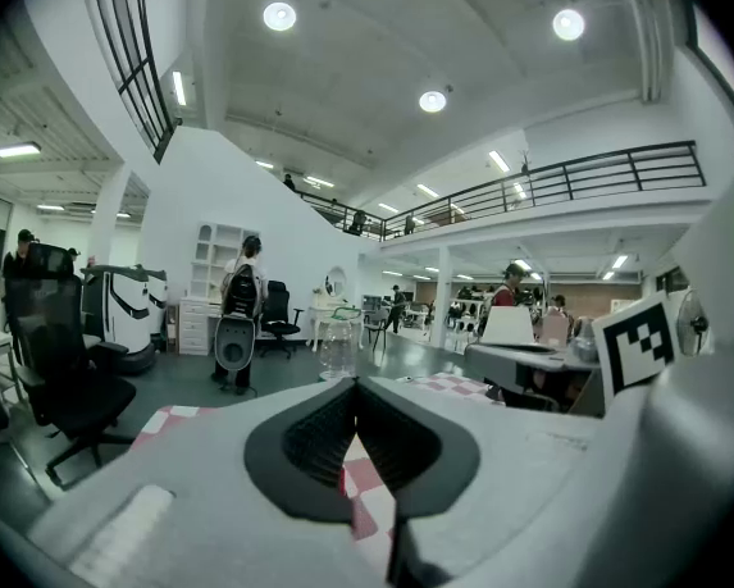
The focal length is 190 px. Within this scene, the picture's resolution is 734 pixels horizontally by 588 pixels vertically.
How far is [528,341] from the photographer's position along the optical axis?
58.6 cm

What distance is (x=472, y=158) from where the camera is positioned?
4.69 meters

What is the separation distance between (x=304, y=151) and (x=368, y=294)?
5.66 metres

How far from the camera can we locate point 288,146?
5.30 m

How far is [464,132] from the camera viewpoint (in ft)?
11.75

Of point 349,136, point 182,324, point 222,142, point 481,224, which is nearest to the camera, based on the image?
point 182,324

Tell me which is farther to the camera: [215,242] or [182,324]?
[215,242]

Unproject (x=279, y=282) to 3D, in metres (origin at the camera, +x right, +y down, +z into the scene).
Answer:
(-1.455, -0.184, 3.057)

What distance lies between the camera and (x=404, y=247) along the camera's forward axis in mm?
5319

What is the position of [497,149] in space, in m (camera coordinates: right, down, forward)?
(3.694, -3.932, 4.029)

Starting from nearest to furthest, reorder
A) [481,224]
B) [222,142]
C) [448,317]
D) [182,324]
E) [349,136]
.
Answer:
[182,324] → [222,142] → [481,224] → [448,317] → [349,136]

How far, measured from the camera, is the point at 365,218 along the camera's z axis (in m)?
5.97

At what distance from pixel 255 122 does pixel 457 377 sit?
717.8 centimetres

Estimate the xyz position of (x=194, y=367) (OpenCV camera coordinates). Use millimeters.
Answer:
(-2024, 904, 1747)

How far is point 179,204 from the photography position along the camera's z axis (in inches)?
80.41

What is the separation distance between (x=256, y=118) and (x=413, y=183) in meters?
5.67

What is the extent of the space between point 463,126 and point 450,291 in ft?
13.27

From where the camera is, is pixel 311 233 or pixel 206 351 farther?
pixel 311 233

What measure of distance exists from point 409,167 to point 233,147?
483.6cm

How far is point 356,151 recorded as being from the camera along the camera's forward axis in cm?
562.5

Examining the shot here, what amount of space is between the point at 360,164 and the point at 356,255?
169.70 inches

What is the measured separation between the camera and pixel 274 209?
9.651 feet

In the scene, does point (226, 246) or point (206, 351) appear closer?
point (206, 351)
